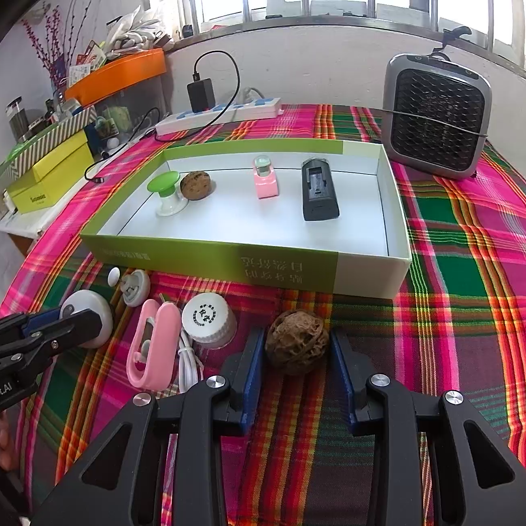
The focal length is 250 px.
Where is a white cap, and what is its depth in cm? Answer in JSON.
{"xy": [207, 317], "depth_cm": 11.9}
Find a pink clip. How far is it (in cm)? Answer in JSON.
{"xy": [155, 377], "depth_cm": 9.8}
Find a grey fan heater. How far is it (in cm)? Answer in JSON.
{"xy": [436, 107], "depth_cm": 17.3}
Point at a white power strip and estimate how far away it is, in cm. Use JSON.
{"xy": [263, 108], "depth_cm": 36.3}
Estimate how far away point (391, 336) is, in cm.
12.5
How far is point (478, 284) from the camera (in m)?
0.140
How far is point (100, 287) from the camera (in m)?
0.158
